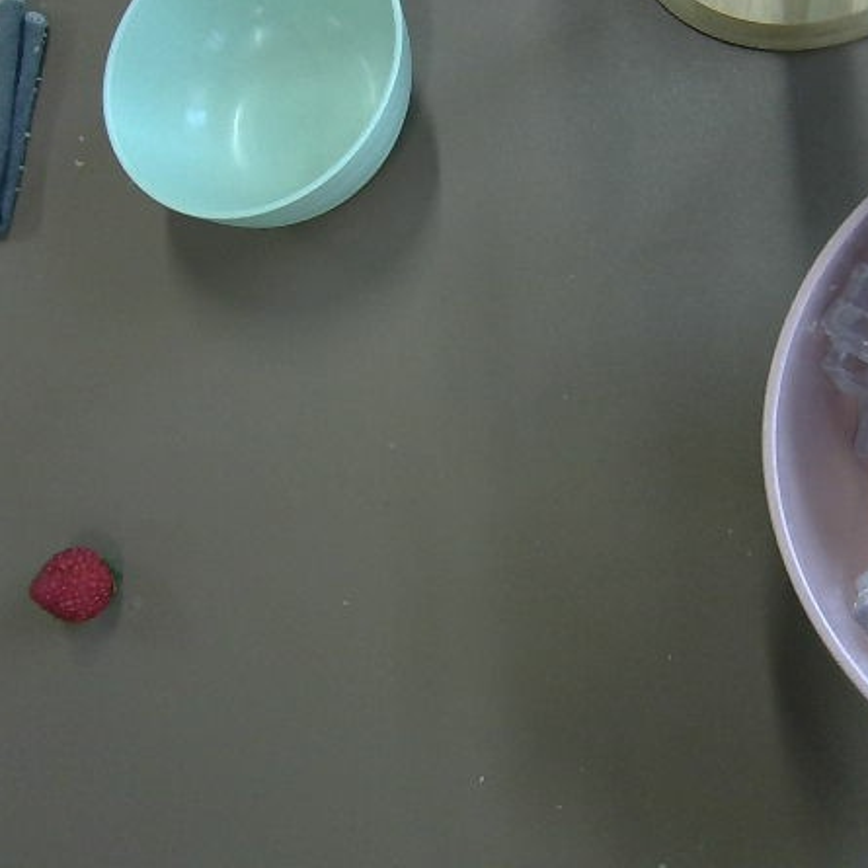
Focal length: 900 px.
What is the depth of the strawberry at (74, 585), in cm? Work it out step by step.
Real size ≈ 3.1 cm
Opposite edges: (48, 559), (101, 612)
Size in pixels = √((101 − 48)² + (612 − 559)²) = 75 px
Depth = focal length × real size ÷ size in pixels = 900 × 3.1 ÷ 75 = 37.2 cm
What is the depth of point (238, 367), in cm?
40.6
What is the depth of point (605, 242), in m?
0.373
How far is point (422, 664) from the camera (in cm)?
36.2
